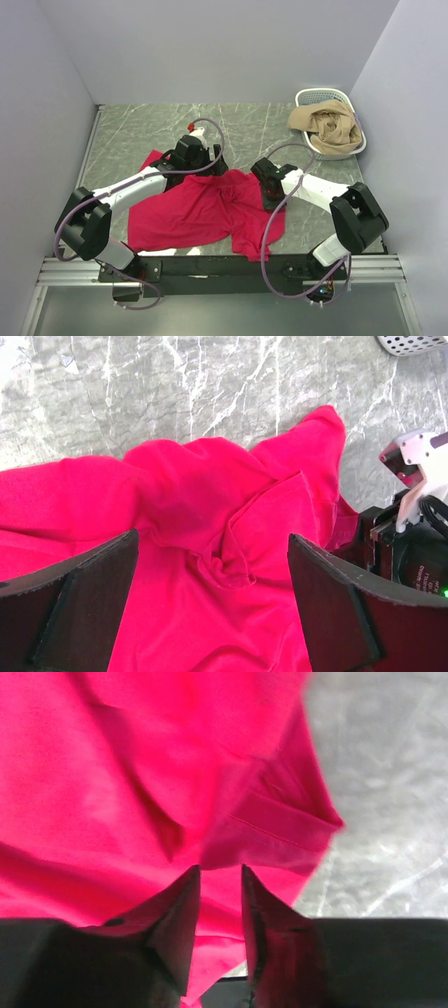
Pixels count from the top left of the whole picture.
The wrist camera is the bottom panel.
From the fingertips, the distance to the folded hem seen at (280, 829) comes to 4 centimeters.
